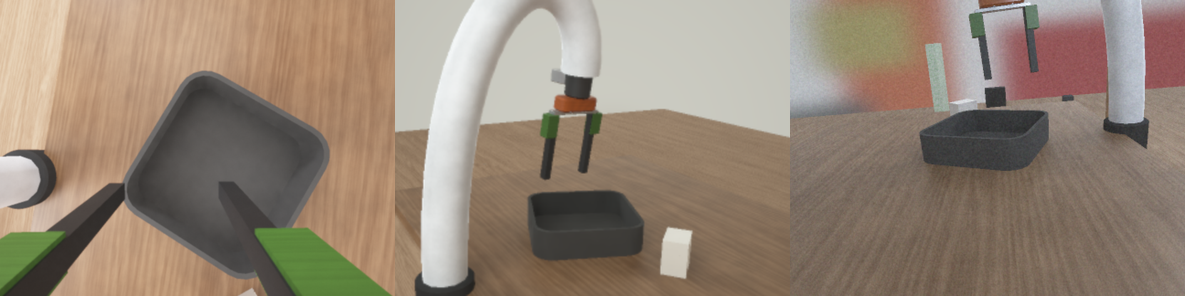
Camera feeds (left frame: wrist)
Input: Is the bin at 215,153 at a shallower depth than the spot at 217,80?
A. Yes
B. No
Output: B. No
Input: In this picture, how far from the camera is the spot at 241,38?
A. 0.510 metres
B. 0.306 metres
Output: B. 0.306 metres
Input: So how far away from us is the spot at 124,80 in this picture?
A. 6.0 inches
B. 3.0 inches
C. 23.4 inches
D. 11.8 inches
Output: D. 11.8 inches
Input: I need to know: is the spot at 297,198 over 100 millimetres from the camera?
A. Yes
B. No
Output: A. Yes
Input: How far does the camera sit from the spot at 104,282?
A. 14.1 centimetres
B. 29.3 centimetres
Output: B. 29.3 centimetres
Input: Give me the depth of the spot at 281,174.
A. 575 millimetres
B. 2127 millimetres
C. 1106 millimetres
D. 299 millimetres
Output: D. 299 millimetres
